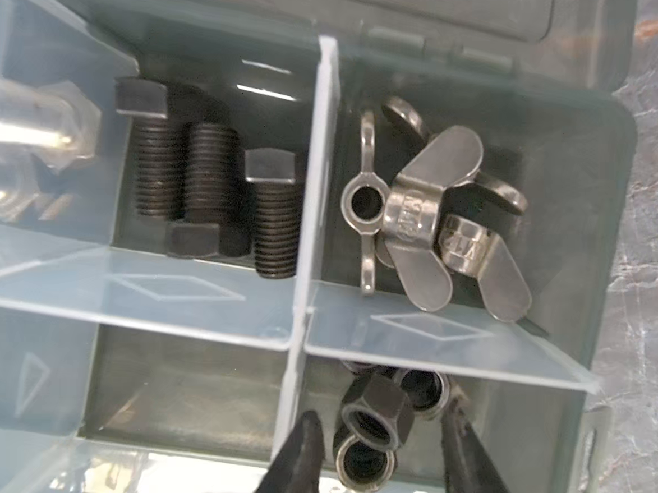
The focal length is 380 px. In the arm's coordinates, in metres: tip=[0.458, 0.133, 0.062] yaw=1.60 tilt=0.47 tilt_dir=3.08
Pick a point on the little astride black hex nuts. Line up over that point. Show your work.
Little astride black hex nuts: at (366, 460)
Spot straight below the gripper: (370, 392)
Error right in the image ≈ -0.001 m
Error up in the image ≈ -0.029 m
Image right, in the arm's axes = (cos(yaw), sin(yaw)) = (cos(1.60), sin(1.60)) = (-0.029, 1.000)
Image up, in the arm's axes = (-sin(yaw), cos(yaw)) = (-1.000, -0.029)
Move = error right × image right + error up × image up = -0.001 × (-0.029, 1.000) + (-0.029) × (-1.000, -0.029) = (0.029, 0.000) m
New position = tip + move = (0.458, 0.133) + (0.029, 0.000) = (0.487, 0.133) m
Length of the move = √(0.029² + 0.000²) = 0.029 m
Lined up before moving (within 0.02 m)? 0.029 ≥ 0.02, so no
